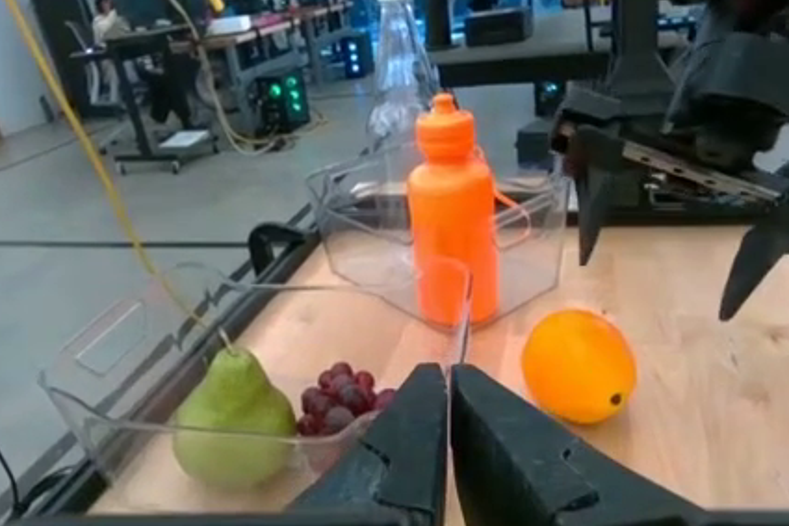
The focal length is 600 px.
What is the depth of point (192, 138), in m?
4.46
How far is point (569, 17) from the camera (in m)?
1.21
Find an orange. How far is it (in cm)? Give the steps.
Location: (580, 365)
Endpoints: (578, 307), (578, 424)
Size in the image = 424 - 307 = 117 px
Real size ≈ 7.7 cm
Depth = focal length × real size / size in the image = 600 × 7.7 / 117 = 39.5 cm
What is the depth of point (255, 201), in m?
3.42
